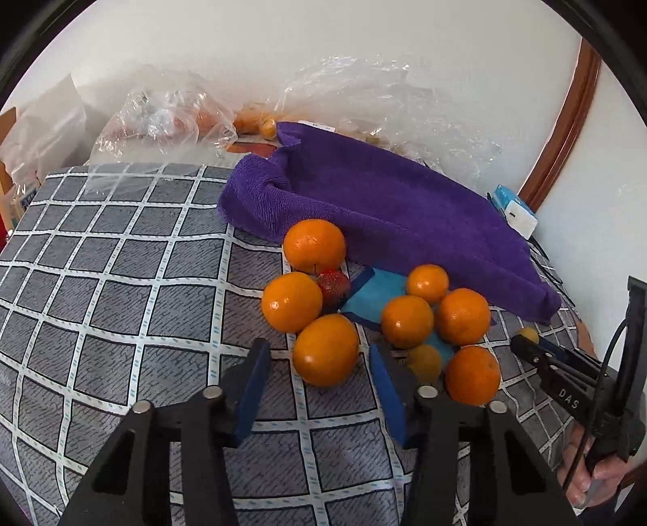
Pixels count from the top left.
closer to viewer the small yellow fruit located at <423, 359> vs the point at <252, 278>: The small yellow fruit located at <423, 359>.
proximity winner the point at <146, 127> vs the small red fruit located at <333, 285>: The small red fruit located at <333, 285>.
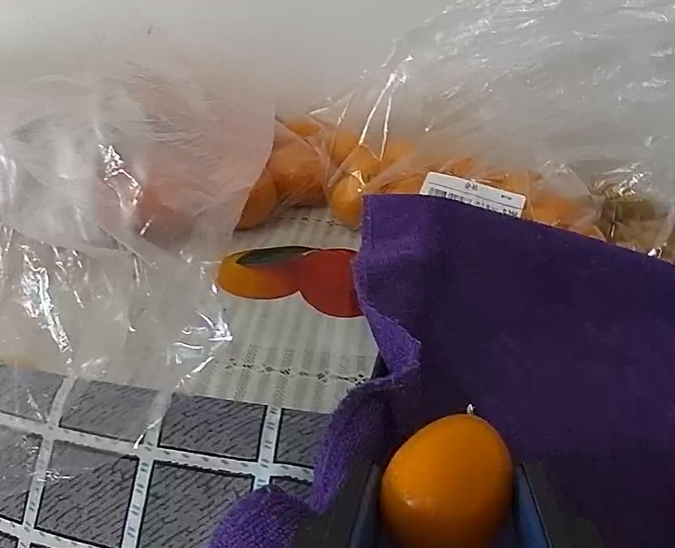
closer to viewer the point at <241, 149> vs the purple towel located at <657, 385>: The purple towel located at <657, 385>.
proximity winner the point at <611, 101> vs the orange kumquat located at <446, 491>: The orange kumquat located at <446, 491>.
